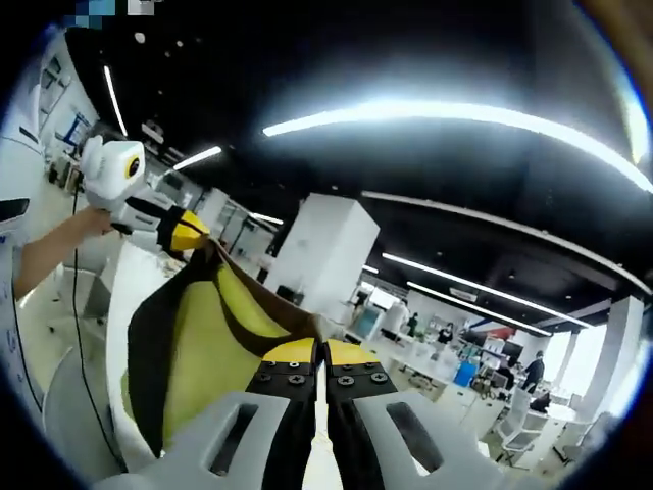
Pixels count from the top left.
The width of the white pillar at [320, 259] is 1.39 metres.
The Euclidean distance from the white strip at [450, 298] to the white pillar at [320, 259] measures 4.42 metres.
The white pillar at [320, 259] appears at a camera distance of 3.23 metres.
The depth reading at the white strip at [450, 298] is 5.29 metres.
